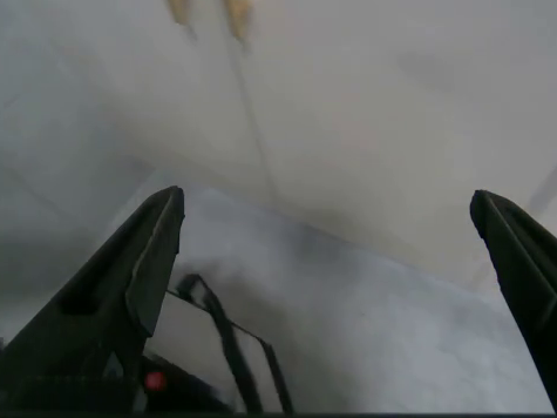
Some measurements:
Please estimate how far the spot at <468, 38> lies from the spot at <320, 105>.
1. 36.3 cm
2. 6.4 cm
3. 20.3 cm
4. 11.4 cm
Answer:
3. 20.3 cm
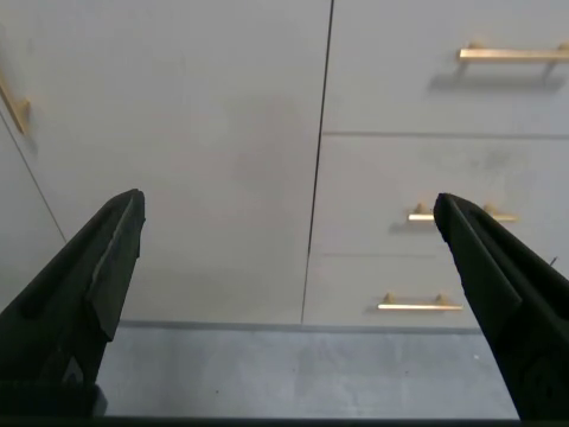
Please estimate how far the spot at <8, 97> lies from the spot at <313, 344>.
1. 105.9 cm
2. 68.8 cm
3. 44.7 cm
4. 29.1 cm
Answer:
2. 68.8 cm
